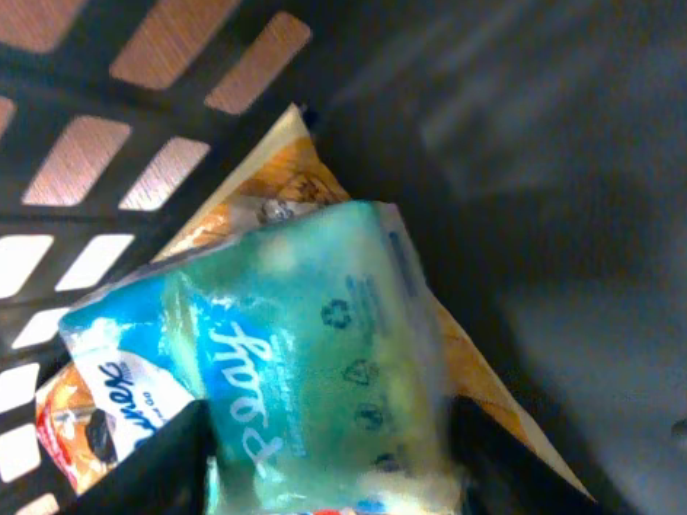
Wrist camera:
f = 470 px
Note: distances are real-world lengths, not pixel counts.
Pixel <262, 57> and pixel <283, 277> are 51 mm apart.
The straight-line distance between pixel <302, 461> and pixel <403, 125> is 78 mm.
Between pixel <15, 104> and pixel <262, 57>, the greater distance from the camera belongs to pixel <262, 57>.
